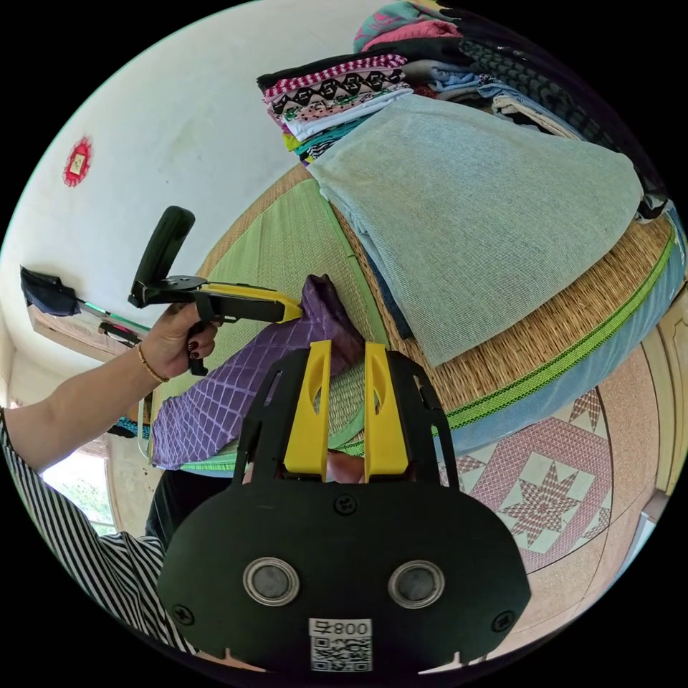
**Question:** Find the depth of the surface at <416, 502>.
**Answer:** About 4.5 centimetres from the camera.

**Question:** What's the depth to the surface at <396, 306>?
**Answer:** Estimated at 24.1 centimetres.

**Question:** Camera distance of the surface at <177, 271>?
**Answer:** The depth is 121.5 centimetres.

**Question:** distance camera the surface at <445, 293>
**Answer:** 18.2 centimetres or so.

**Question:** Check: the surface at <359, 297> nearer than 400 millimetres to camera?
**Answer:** Yes

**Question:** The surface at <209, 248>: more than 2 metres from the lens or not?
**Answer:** No

